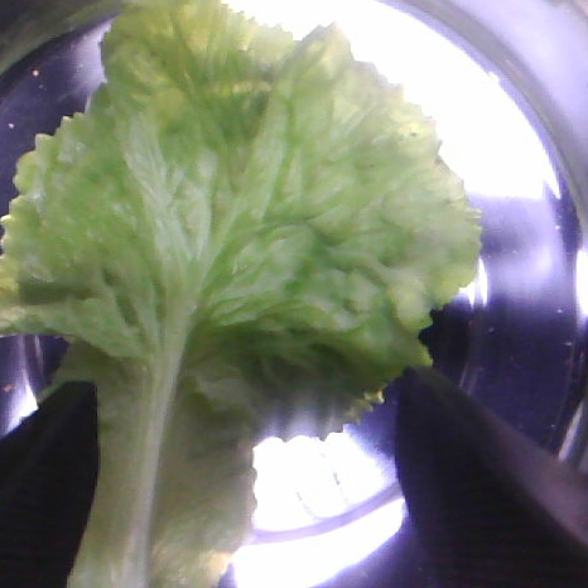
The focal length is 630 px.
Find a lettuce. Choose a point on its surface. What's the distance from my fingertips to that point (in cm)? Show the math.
Where the fingertips would meet: at (245, 416), depth ≈ 12.0 cm
Lettuce: at (240, 235), depth ≈ 13.9 cm
Forward = object depth − fingertip depth = 13.9 − 12.0 = 1.9 cm
Right of the fingertips ≈ -0.1 cm
Down from the fingertips ≈ -3.6 cm
Total distance = √(forward² + right² + down²) = √(1.9² + (-0.1)² + (-3.6)²) = 4.1 cm
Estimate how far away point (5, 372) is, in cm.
15.9
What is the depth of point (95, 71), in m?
0.18
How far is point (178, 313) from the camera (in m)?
0.15
